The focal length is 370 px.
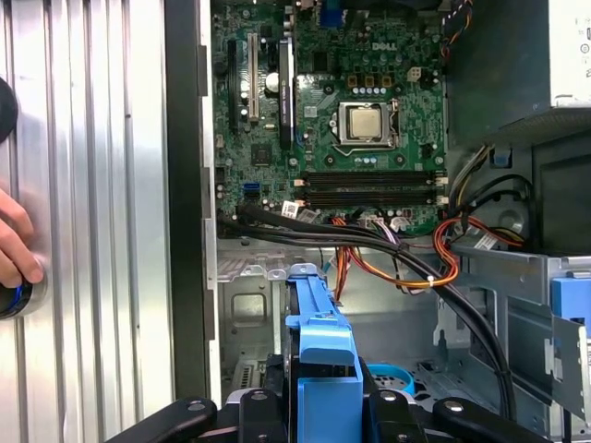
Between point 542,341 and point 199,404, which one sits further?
point 542,341

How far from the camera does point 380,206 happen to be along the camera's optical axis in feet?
1.249

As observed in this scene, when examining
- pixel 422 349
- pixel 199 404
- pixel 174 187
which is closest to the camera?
pixel 199 404

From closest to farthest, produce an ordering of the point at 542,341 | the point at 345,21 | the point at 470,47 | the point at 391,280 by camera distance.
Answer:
1. the point at 542,341
2. the point at 391,280
3. the point at 470,47
4. the point at 345,21

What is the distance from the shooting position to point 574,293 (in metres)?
0.240

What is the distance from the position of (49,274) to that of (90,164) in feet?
0.407

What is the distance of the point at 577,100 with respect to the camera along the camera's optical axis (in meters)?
0.252

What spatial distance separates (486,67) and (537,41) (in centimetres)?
6.5

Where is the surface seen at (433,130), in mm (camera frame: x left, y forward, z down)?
(-148, 391, -103)

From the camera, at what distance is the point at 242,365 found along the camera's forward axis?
0.378 m

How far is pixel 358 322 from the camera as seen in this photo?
0.403m

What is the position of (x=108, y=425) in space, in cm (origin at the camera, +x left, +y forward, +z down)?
(20.0, 38.6, 21.3)

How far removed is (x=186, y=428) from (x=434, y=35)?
0.429m

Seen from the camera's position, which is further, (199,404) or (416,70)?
(416,70)

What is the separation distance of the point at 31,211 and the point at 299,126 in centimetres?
29.6

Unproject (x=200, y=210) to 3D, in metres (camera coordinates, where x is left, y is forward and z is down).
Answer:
(0.058, 0.223, -0.009)

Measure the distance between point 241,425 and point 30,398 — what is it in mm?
409

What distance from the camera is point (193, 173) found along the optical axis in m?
0.222

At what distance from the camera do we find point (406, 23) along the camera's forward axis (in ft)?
1.268

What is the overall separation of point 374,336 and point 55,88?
434 mm

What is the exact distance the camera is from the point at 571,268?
247 millimetres

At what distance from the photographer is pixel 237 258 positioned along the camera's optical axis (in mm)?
370

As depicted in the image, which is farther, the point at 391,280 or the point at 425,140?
the point at 425,140
